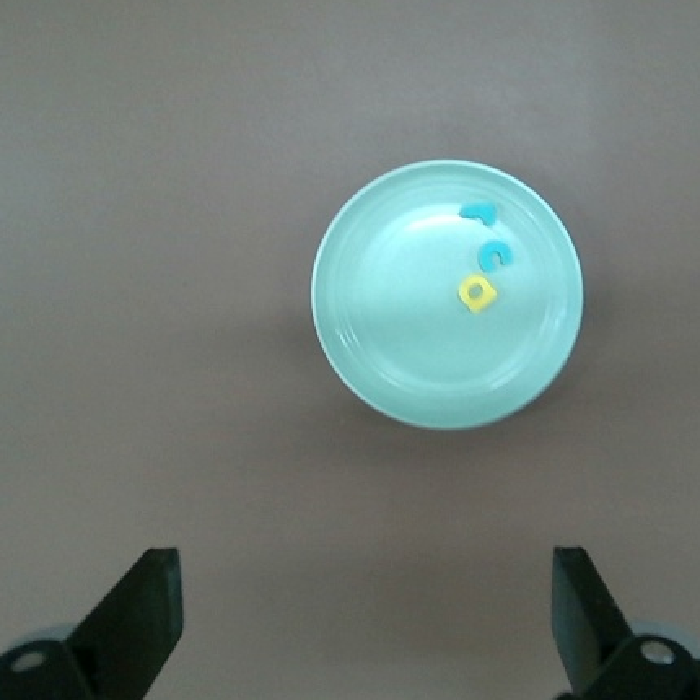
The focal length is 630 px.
Input: In the left-right direction, how far is the smooth mint-green plate at [441, 355] from the fingers? (in centimetres) Count left as positive.
Output: -3.5
Input: Range to the smooth mint-green plate at [441, 355]? (in centimetres)
Output: 48.4
